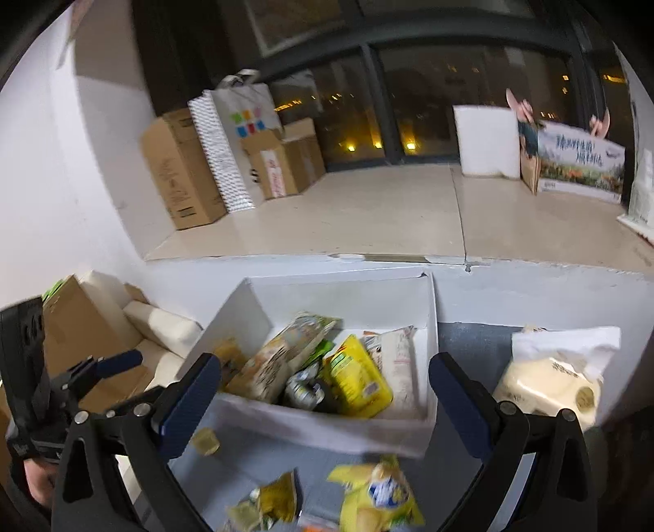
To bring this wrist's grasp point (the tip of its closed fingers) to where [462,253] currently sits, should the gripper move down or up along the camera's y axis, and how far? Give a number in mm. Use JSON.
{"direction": "up", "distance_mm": 75}

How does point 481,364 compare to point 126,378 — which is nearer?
point 481,364

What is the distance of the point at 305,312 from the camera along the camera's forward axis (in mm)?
404

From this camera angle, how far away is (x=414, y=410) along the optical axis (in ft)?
0.788

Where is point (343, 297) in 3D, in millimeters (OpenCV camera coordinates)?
(31, 21, 365)

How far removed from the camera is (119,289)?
3.392 ft

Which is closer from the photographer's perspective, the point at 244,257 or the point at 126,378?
the point at 244,257

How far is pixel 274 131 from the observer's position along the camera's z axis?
0.575 m

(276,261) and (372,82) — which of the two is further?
(372,82)

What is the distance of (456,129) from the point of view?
465 mm

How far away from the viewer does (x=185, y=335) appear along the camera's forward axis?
73.6cm

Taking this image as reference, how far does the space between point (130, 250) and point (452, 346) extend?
3.225 ft

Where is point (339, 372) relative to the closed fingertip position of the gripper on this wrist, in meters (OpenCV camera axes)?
(0.020, 0.075, 0.173)

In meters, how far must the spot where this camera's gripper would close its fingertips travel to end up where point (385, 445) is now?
0.151

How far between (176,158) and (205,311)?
0.470m

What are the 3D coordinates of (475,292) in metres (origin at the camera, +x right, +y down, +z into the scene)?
(0.213, 0.013, 0.303)

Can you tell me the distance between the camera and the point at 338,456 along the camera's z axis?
0.248m

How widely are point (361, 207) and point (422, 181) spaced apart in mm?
198

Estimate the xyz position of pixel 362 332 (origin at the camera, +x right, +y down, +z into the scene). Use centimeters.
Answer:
(6.3, 7.7, 38.7)

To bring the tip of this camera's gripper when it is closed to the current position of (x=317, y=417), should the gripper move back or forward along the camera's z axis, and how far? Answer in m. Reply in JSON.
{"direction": "forward", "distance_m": 0.053}

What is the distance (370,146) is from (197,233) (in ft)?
2.060

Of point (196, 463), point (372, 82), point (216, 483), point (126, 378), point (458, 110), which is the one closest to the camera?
point (216, 483)

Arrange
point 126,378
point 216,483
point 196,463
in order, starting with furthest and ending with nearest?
point 126,378, point 196,463, point 216,483

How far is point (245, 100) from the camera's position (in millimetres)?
619

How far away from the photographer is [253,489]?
226 mm

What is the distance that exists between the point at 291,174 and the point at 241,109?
29.1 cm

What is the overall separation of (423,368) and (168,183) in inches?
34.14
